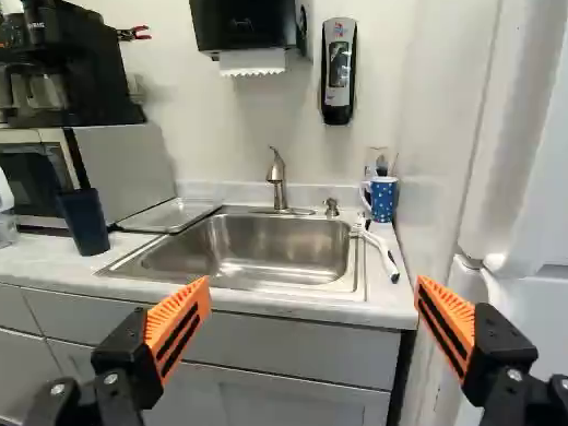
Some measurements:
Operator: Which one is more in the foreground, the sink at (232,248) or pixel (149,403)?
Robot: Pixel (149,403).
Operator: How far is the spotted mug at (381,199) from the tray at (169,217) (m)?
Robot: Approximately 0.745 metres.
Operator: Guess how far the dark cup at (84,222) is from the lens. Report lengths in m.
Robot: Approximately 0.694 metres.
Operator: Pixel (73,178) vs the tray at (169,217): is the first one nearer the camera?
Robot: Yes.
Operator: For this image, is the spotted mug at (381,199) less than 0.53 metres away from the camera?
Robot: No.
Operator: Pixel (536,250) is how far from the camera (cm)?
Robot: Approximately 20.4 centimetres.
